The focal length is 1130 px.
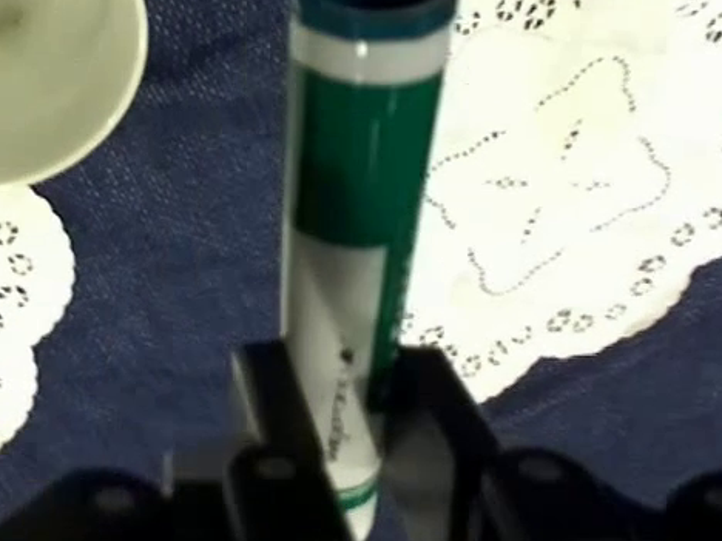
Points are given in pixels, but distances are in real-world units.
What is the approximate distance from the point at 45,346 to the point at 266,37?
0.560 ft

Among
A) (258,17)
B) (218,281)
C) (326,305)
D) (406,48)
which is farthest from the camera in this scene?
(218,281)

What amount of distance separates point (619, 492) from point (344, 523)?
659mm

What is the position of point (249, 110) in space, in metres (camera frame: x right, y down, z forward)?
(-0.045, -0.064, 0.456)

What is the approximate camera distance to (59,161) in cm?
34.8

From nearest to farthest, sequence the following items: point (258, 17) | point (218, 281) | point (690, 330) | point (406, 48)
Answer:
1. point (406, 48)
2. point (258, 17)
3. point (218, 281)
4. point (690, 330)

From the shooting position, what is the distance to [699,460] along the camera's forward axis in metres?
0.759

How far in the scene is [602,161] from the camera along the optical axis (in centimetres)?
55.1

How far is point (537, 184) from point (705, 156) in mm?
86

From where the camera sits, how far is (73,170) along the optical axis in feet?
1.447

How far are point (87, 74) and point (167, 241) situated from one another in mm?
138

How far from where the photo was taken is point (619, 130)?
54.4 centimetres

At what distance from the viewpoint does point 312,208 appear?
159mm

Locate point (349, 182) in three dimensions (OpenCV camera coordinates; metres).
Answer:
(-0.002, -0.012, 0.154)

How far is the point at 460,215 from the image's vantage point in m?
0.539

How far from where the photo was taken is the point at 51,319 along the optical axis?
1.584ft

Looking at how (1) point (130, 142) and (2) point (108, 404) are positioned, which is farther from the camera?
(2) point (108, 404)

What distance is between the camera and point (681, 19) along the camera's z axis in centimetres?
51.6

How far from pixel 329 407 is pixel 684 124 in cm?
42.2

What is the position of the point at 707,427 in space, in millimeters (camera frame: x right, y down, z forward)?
(203, 96, 738)

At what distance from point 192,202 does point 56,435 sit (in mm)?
145

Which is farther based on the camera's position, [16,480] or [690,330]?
[690,330]

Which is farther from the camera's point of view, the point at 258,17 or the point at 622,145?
the point at 622,145
